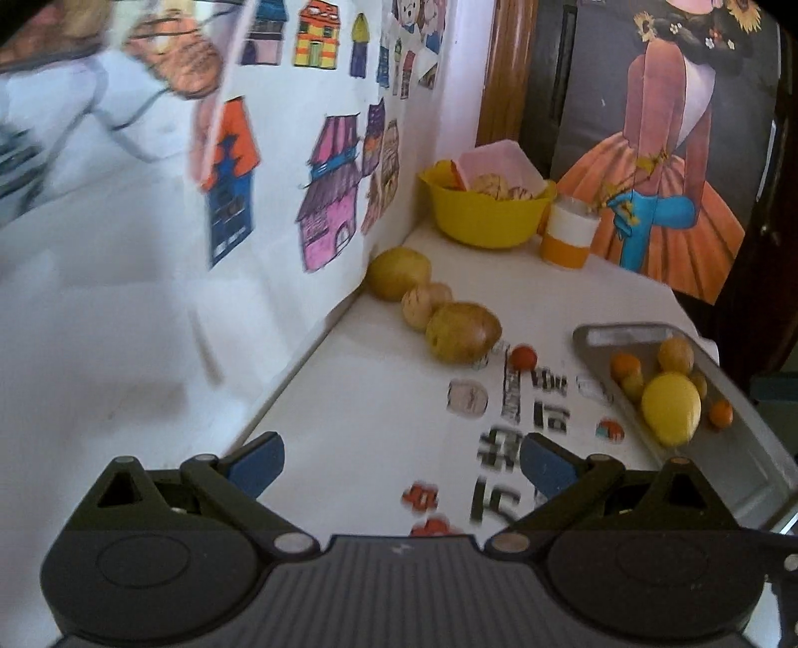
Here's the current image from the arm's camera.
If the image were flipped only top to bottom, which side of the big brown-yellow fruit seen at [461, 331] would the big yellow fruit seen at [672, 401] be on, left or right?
Right
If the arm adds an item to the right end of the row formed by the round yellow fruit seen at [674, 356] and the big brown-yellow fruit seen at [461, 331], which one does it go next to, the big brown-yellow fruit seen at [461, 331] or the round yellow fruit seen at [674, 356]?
The round yellow fruit
